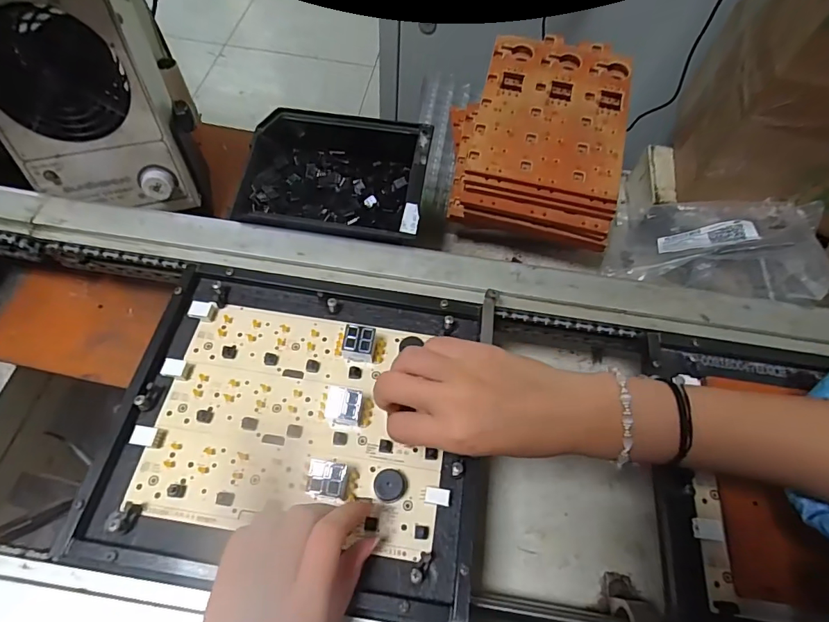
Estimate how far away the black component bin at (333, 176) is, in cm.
46.6
